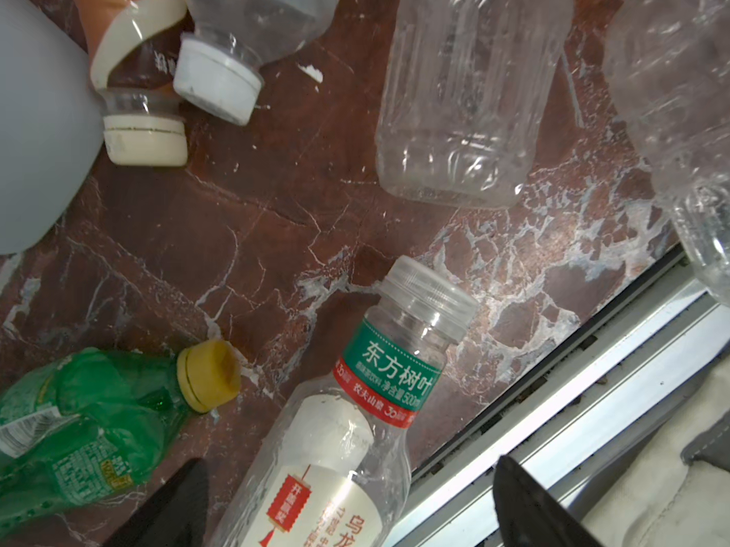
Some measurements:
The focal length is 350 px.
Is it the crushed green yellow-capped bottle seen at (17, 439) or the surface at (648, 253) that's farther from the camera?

the surface at (648, 253)

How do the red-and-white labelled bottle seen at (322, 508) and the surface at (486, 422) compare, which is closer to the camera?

the red-and-white labelled bottle seen at (322, 508)

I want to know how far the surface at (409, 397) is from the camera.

137 mm

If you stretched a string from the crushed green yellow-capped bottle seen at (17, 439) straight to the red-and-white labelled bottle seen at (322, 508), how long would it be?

135 mm

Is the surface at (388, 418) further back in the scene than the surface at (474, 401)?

no

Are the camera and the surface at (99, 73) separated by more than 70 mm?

yes

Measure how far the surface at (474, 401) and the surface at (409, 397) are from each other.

68 mm

